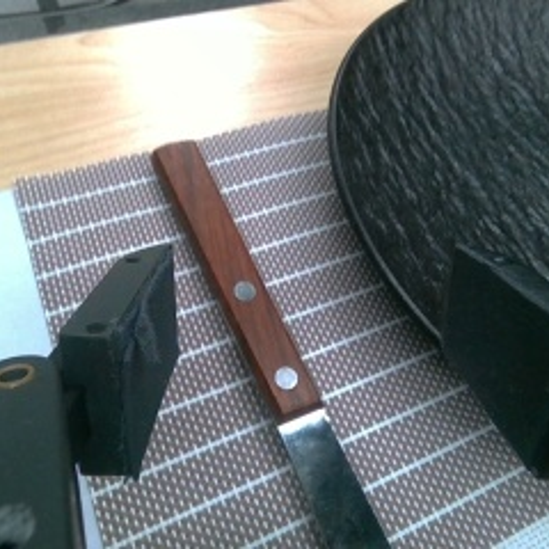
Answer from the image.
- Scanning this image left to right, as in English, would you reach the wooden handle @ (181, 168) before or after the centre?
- before
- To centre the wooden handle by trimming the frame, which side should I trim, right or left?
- right
